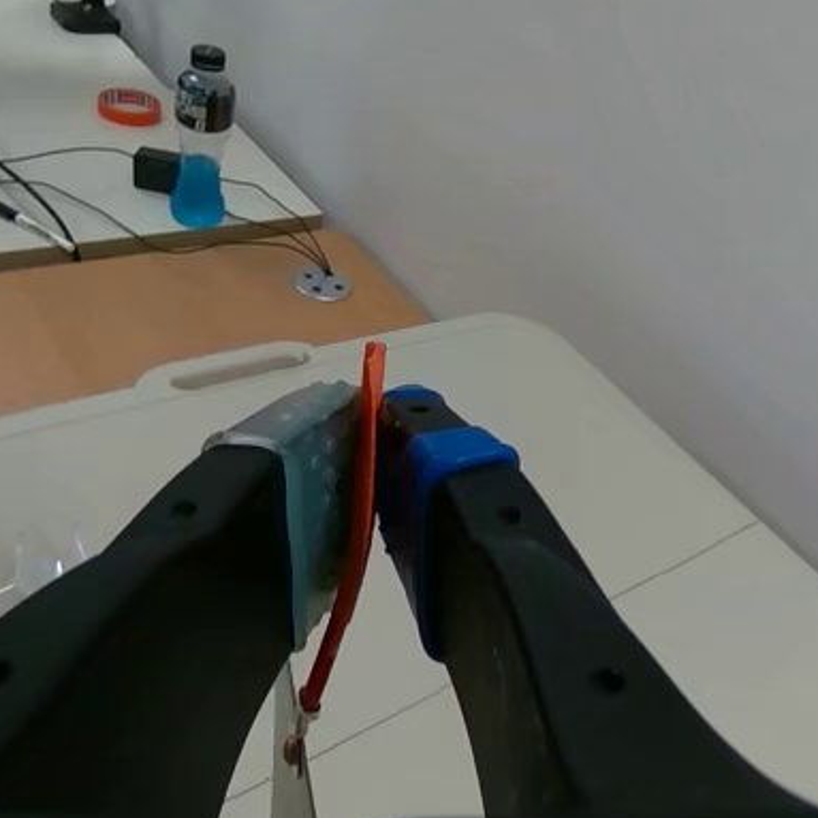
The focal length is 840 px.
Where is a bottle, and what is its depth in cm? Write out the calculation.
Position in the image: (206, 92)
Opposite edges: (199, 227), (207, 46)
Size in the image = √((207 − 199)² + (227 − 46)²) = 181 px
Actual size ≈ 22.2 cm
Depth = focal length × actual size ÷ size in the image = 840 × 22.2 ÷ 181 = 103.0 cm
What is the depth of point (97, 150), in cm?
114.6
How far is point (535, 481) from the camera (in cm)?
57.8
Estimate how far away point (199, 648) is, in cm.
8.4
